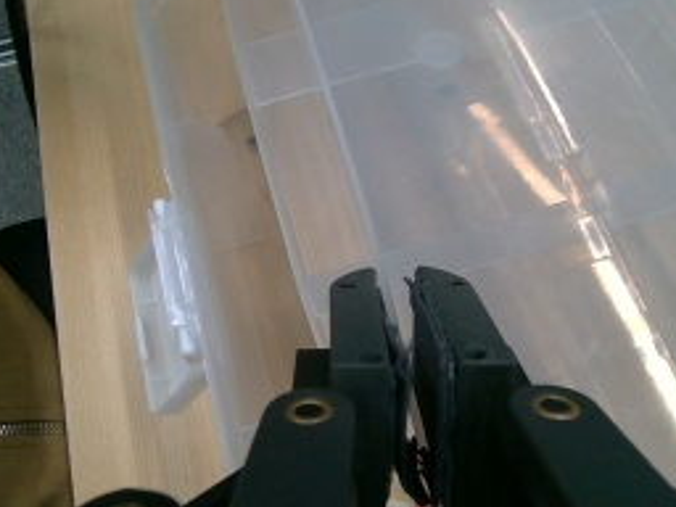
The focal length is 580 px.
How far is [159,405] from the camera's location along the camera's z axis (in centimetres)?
21.8

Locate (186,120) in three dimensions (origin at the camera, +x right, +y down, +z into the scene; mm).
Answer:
(-63, -55, 241)

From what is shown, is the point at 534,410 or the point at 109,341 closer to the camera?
the point at 534,410

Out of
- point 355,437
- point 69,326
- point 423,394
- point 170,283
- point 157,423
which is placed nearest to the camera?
point 355,437

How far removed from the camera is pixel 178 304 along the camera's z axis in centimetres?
19.2

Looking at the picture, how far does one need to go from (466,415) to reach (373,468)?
1.4 cm

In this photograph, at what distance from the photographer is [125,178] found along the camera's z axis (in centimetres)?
34.4

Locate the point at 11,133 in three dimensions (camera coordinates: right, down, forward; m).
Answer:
(-0.646, -0.238, 1.152)

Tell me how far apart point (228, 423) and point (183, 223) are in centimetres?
7.7

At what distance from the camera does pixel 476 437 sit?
0.076m

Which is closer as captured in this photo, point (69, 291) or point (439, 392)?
point (439, 392)

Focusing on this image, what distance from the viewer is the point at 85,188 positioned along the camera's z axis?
0.343 metres

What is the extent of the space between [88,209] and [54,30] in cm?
15.8

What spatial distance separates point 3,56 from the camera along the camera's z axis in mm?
1256

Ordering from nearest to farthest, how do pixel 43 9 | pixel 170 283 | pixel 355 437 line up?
pixel 355 437
pixel 170 283
pixel 43 9

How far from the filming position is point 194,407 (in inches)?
10.89

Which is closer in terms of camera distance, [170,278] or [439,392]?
[439,392]

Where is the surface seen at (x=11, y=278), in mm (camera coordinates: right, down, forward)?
(-220, 17, 389)

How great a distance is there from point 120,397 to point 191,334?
0.392 feet

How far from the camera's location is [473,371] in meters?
0.076

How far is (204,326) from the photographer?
0.189m

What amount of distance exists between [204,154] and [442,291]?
7.07 inches
